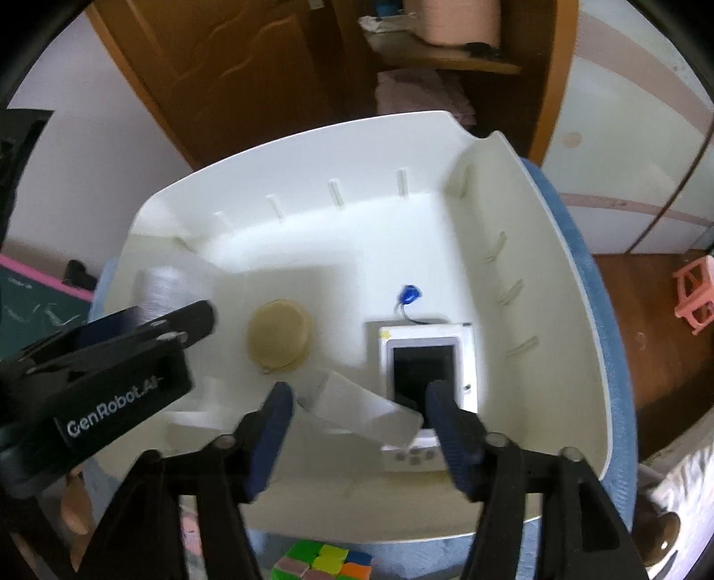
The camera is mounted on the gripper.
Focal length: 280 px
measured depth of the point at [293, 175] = 19.6 cm
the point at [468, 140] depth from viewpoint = 16.6 cm
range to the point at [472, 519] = 7.9 cm
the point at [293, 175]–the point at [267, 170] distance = 2.1 cm
